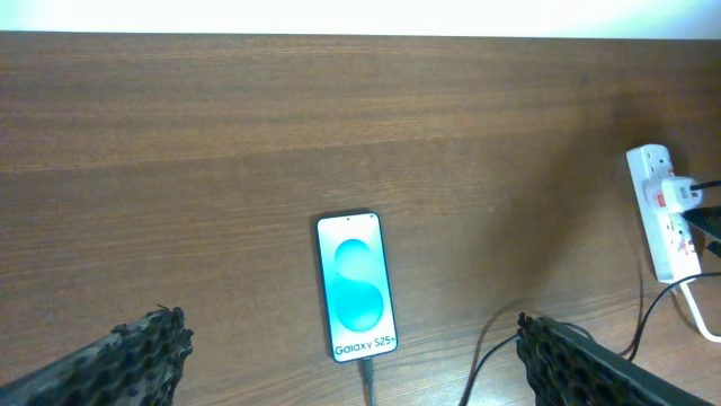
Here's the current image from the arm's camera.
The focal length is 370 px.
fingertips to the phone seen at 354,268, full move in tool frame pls left by 8 millimeters, then down by 175 millimeters, then forward by 267 millimeters
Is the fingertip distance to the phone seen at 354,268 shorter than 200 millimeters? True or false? false
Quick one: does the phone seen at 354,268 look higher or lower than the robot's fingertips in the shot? higher
